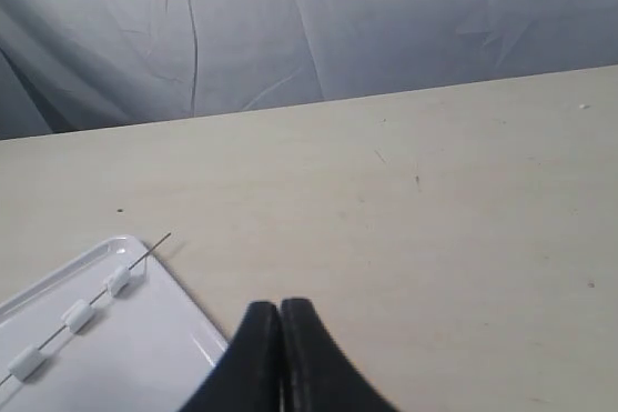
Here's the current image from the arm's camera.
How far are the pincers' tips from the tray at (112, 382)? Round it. The gap between the jaw tips and the tray at (112, 382) is about 0.36 m.
